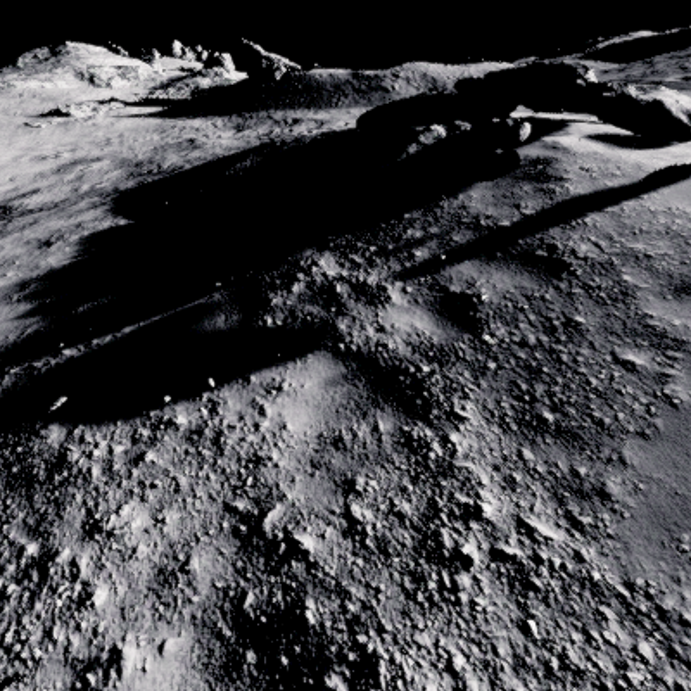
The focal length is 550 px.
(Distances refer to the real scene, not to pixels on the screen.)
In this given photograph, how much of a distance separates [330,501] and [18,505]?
73.0 inches

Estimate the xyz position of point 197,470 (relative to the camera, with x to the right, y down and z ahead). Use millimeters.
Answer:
(-922, 769, 3609)

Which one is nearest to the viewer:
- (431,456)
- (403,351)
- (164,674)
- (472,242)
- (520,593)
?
(164,674)

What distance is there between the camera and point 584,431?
3.66 meters

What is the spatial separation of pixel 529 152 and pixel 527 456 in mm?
5442

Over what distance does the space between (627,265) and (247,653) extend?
4332mm

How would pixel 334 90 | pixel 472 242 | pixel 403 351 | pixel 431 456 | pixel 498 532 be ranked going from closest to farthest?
pixel 498 532 < pixel 431 456 < pixel 403 351 < pixel 472 242 < pixel 334 90

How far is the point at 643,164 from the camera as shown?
655cm

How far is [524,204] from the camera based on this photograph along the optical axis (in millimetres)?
6215

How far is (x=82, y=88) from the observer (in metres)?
47.5

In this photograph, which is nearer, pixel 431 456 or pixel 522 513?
pixel 522 513

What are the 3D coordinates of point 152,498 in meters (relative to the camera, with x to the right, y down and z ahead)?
(-1.14, 0.89, 3.45)

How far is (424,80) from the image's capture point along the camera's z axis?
33664mm

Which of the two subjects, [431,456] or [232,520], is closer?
[232,520]

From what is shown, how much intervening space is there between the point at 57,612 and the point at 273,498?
46.5 inches

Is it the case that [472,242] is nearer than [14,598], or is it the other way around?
[14,598]

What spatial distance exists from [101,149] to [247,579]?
3029 centimetres

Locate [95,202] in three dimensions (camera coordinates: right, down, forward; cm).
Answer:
(-603, -351, 1336)

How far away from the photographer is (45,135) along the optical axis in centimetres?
3184

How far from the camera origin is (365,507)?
3337mm

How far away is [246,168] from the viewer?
416 inches

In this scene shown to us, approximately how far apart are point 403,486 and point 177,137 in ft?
105

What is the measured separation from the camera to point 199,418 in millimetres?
3985
